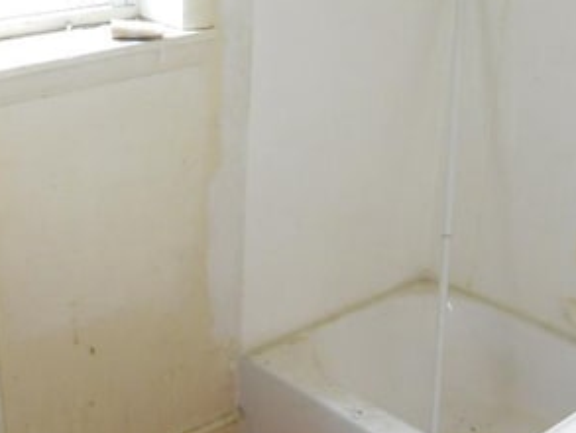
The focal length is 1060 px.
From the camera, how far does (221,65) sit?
7.04ft

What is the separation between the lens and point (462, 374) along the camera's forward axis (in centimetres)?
274

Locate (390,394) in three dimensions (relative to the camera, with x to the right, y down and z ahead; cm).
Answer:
(26, 45, 267)

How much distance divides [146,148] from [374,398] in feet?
3.12

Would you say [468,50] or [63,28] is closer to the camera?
[63,28]

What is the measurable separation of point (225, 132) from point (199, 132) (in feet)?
0.22

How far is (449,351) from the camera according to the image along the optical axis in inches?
108

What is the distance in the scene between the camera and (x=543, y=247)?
261 centimetres

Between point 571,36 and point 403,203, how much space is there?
57 cm

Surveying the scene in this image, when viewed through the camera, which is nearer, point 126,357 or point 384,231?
point 126,357

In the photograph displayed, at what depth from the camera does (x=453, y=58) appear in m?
2.58

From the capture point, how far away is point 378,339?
105 inches

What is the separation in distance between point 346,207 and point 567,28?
2.06 ft

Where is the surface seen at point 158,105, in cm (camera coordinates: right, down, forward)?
(-25, -22, 207)

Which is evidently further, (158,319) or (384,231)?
(384,231)

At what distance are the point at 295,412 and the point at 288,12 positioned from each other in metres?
0.87

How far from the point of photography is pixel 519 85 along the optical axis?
2544mm

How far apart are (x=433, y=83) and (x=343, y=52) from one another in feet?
1.15

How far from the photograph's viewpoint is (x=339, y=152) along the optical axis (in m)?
2.47

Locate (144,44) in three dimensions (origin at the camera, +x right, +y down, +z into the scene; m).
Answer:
(-0.27, -0.32, 1.99)

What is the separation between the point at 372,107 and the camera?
2.50 metres
